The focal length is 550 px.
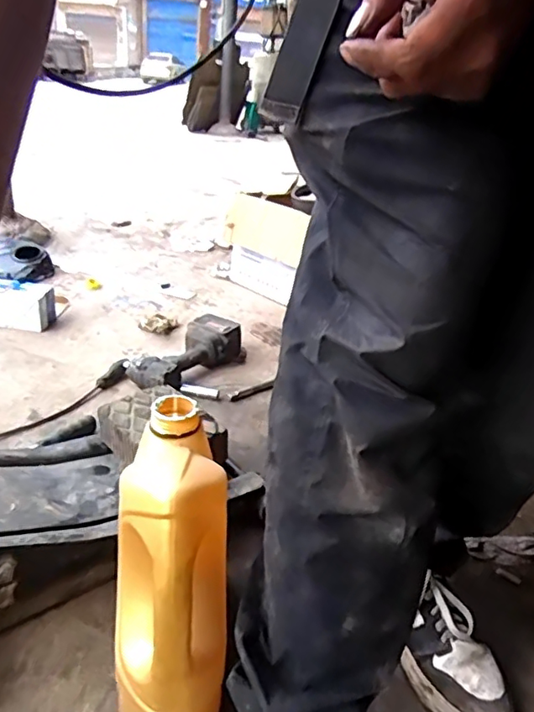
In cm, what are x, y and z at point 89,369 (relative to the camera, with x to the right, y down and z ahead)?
(-37.9, 2.8, 117.4)

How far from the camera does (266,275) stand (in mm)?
1593

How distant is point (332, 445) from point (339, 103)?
0.225 meters

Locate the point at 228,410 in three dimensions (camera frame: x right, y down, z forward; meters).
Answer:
(-0.075, 0.106, 1.080)

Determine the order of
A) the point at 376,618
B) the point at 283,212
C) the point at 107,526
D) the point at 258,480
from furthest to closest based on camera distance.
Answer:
the point at 283,212
the point at 258,480
the point at 107,526
the point at 376,618

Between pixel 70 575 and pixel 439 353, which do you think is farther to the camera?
pixel 70 575

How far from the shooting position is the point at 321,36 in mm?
347

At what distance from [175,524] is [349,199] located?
280 mm

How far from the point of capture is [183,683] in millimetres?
470

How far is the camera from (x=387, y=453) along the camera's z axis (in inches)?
14.54

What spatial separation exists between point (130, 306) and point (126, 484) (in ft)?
3.331

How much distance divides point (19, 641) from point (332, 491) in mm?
469

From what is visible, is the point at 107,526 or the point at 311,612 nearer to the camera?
the point at 311,612

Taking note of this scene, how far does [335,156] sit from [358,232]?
50mm

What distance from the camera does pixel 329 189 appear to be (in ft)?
1.263

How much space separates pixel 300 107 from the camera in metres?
0.359

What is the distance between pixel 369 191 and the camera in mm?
348

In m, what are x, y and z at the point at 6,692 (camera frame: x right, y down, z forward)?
(-0.274, 0.354, 0.579)

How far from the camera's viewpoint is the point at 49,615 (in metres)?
0.657

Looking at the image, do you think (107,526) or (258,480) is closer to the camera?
(107,526)

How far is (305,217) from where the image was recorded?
1471 millimetres

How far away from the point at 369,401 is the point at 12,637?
0.534 m

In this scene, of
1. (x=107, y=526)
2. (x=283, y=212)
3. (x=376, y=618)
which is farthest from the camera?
(x=283, y=212)
